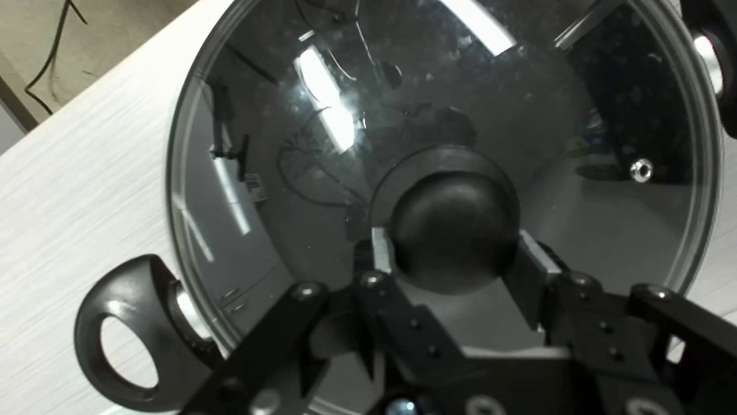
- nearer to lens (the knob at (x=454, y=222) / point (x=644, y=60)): the knob at (x=454, y=222)
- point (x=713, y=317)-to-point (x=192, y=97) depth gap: 8 cm
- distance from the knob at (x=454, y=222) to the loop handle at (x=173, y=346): 17 cm
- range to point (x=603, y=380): 8 cm
